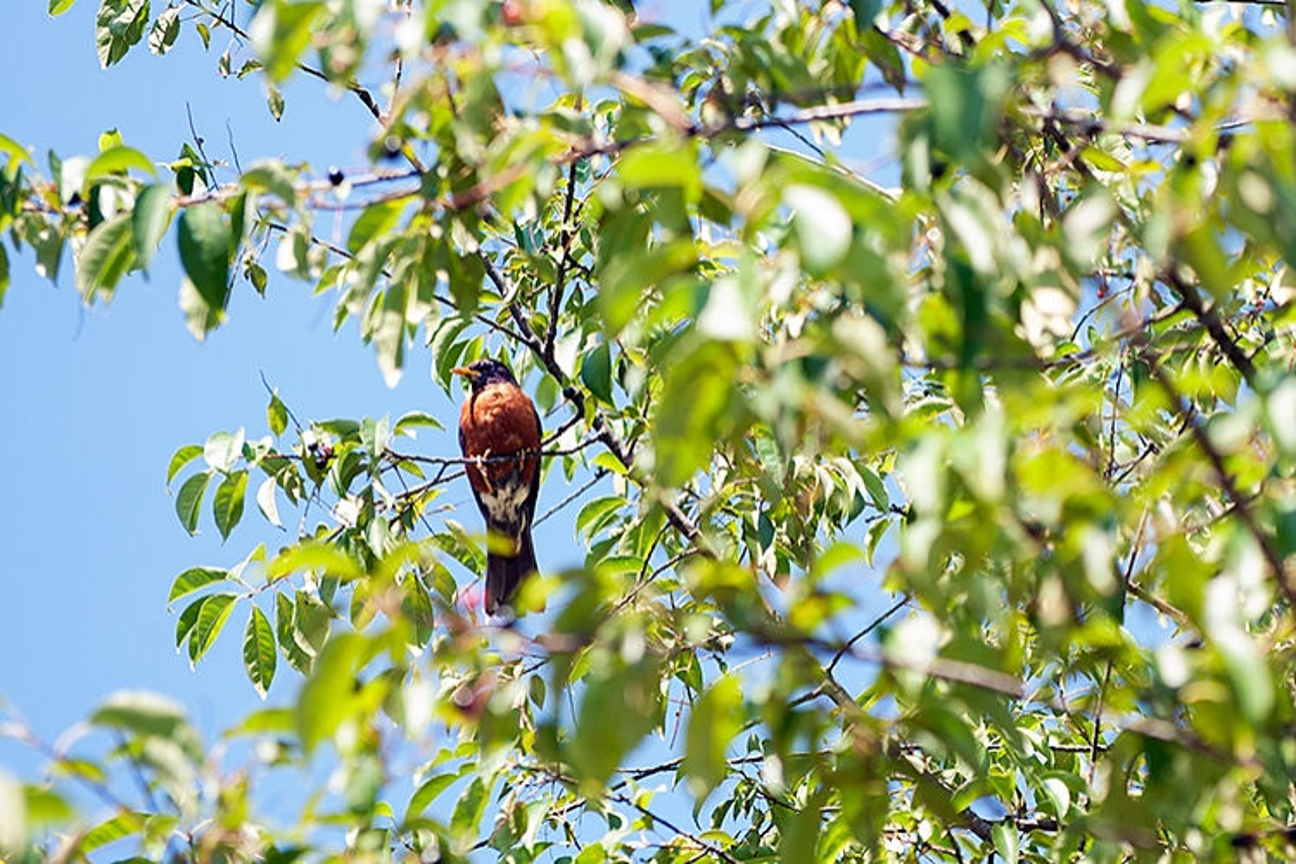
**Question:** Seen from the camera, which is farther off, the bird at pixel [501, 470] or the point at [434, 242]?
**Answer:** the bird at pixel [501, 470]

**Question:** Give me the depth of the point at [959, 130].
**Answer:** roughly 40 inches

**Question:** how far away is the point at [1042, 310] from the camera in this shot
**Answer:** roughly 42 inches

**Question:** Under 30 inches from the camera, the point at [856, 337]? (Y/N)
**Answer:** N

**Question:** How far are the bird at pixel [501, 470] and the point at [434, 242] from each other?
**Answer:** roughly 34 inches

